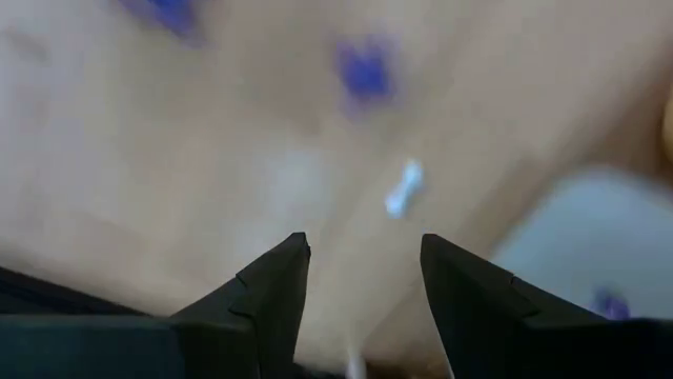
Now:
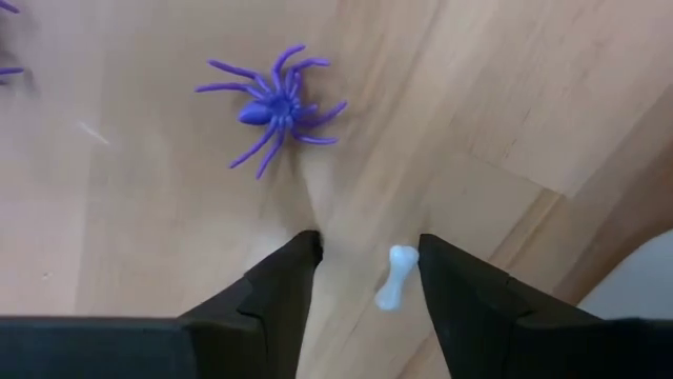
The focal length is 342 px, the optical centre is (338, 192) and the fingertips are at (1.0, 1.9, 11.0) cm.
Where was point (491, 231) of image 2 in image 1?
[480, 180]
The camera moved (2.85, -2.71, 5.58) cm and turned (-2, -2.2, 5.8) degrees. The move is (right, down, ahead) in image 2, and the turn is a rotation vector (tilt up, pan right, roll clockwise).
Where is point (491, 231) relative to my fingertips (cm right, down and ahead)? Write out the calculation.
In image 1: (480, 180)
Lens distortion: small
With the camera's turn undone = (480, 180) rotated by (2, 2.2, -5.8) degrees = (493, 152)
Shift in y = 152 − 231 = -79 px
Pixels from centre = 152 − 192 = -40 px
Depth = (focal length × move down − pixels from centre × move ahead) ÷ shift = (342 × (-2.71) − (-40) × 5.58) ÷ (-79) = (-926.82 − (-223.2)) ÷ (-79) = -703.62 ÷ (-79) = 8.9 cm
Right of the camera = (x − centre x) × depth ÷ focal length = (491 − 338) × 8.9 ÷ 342 = 4.0 cm
Down from the camera = (y − centre y) × depth ÷ focal length = (231 − 192) × 8.9 ÷ 342 = 1.0 cm
Offset = (right, down, depth) − fingertips = (4.0, 1.0, 8.9) − (1.0, 1.9, 11.0) = (3.0, -0.9, -2.1) cm
Between the fingers? maybe
